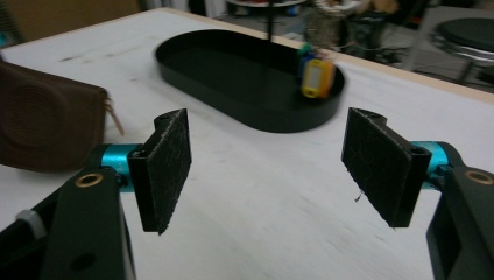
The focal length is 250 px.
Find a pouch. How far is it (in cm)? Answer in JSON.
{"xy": [47, 127], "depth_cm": 21.2}
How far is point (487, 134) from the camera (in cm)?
26.7
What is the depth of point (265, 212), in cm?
20.3
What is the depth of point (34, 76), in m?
0.206
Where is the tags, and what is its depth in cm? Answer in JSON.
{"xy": [315, 75], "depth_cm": 29.0}
